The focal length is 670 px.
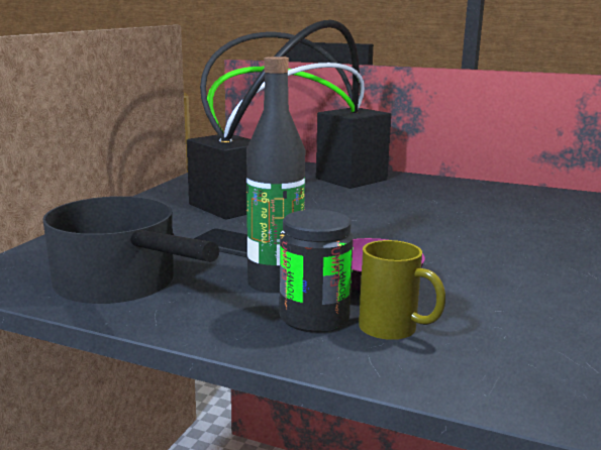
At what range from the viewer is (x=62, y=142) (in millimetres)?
1309

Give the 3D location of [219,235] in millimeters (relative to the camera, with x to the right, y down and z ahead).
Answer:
(-130, 17, 1080)

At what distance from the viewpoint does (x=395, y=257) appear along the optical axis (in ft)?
2.669

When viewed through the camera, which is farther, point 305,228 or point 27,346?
point 27,346

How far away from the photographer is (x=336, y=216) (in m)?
0.794

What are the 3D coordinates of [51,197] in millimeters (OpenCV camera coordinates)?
(-490, -55, 1300)

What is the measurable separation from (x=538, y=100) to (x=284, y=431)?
1098mm

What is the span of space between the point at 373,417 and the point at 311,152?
1.002m

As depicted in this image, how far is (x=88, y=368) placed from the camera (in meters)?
1.485

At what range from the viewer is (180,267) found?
3.179 ft

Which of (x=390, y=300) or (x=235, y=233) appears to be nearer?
(x=390, y=300)

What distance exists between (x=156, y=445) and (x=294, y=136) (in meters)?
1.259

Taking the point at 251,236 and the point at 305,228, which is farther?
the point at 251,236

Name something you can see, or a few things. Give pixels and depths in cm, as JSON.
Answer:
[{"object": "pot", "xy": [118, 254], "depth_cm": 83.3}, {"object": "bottle", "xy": [272, 178], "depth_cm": 84.2}, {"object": "jar", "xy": [315, 269], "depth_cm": 75.8}, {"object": "mug", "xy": [394, 290], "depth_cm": 75.8}]

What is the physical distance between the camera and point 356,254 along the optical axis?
3.165 ft

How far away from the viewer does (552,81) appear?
1.363m

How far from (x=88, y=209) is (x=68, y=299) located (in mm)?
158

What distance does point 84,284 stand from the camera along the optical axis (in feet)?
2.761
